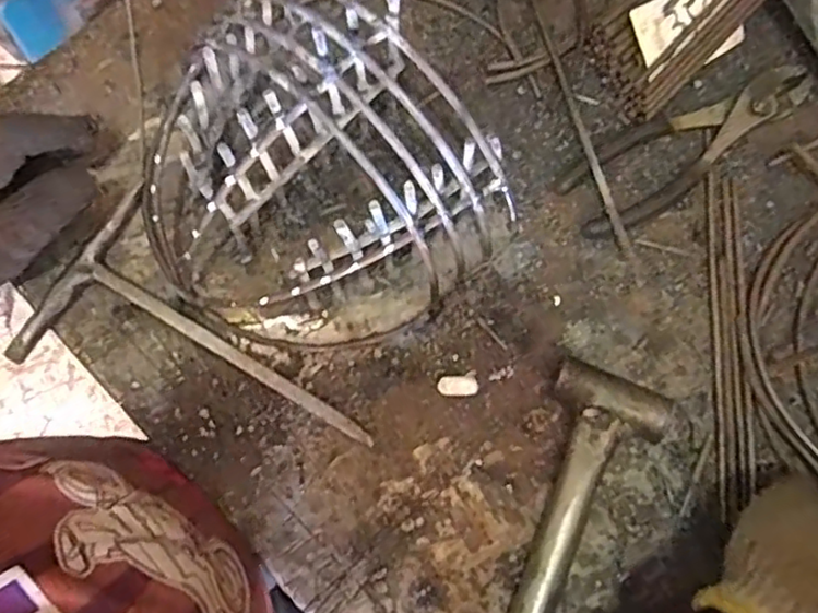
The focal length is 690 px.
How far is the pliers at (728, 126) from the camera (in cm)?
48.0
